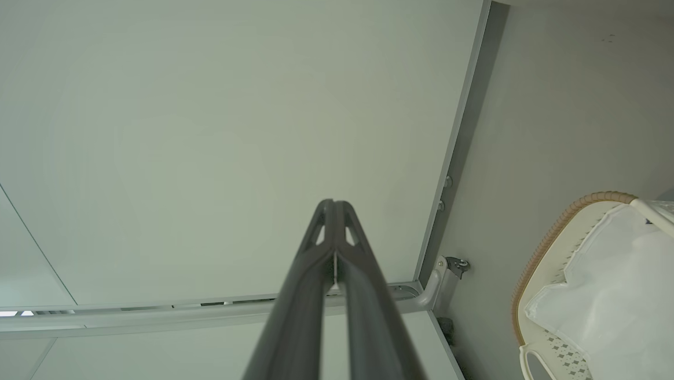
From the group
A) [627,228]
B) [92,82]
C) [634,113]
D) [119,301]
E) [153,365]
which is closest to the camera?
[627,228]

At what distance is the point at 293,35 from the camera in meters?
0.623

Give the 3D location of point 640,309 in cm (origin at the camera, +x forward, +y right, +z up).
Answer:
(36.2, 41.0, -16.0)

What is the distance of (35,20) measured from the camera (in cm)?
50.8

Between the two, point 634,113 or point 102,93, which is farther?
point 102,93

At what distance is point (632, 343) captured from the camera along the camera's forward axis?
1.192 ft

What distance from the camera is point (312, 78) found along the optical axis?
67.2cm

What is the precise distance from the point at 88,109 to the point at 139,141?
11.8 cm

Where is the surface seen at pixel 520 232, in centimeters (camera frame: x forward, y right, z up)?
(66.1, 42.6, -9.9)

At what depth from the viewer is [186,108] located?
65.0 centimetres

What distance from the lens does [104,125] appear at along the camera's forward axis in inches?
24.67

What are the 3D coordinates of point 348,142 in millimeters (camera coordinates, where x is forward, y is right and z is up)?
(762, 32, 126)

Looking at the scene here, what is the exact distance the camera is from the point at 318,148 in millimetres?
756

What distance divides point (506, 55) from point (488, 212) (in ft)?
1.273

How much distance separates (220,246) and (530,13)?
976mm

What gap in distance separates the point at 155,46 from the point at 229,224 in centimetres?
47.2

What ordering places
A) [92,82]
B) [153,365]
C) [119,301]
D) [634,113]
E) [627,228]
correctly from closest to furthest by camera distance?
[627,228], [634,113], [92,82], [153,365], [119,301]

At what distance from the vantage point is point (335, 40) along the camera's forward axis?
63.8 cm

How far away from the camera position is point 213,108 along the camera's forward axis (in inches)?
26.11

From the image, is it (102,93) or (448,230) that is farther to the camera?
(448,230)

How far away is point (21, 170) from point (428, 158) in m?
1.055

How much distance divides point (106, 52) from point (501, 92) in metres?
0.895

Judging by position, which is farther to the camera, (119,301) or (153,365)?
(119,301)
